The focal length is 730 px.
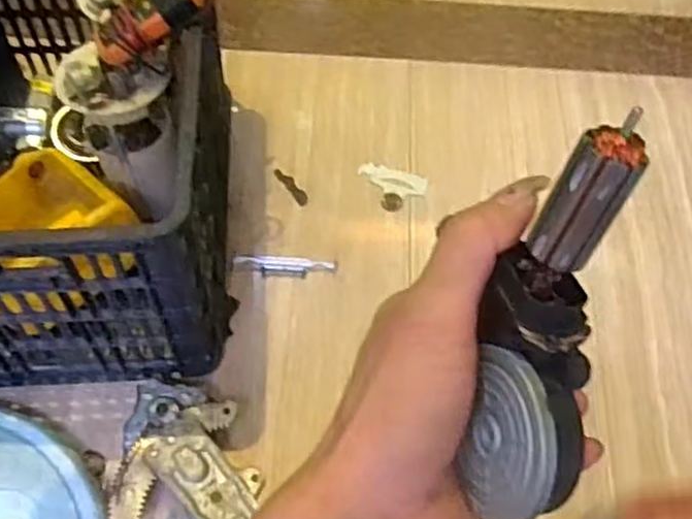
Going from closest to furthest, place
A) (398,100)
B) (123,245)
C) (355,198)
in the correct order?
(123,245) < (355,198) < (398,100)

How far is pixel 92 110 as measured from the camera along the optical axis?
0.727 m

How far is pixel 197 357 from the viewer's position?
78.8 cm

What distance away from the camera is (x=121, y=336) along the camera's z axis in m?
0.743

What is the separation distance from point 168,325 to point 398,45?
62.9 cm

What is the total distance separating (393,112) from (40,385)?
0.592m

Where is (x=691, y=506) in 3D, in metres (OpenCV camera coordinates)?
(0.187, 0.133, 0.384)

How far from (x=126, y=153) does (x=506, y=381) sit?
66.5 cm

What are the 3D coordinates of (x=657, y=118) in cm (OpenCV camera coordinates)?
(44.8, -20.2, 105.2)

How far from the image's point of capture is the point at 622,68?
3.603 ft

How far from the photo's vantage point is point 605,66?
1098 mm

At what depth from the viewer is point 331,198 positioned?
962mm

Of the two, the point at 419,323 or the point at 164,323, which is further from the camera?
the point at 164,323

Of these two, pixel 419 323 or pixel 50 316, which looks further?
pixel 50 316

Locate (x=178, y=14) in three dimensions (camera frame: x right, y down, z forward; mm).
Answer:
(-161, -235, 717)

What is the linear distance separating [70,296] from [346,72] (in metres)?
0.591

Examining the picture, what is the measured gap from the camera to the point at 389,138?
1.026 m

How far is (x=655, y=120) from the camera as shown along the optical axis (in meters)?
1.054

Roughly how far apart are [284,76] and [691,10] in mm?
666

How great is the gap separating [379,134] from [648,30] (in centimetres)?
47.5

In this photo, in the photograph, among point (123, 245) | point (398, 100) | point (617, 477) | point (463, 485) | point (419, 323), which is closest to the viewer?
point (419, 323)

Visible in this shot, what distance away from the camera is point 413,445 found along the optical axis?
232 millimetres

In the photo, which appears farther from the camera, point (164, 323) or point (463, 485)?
point (164, 323)
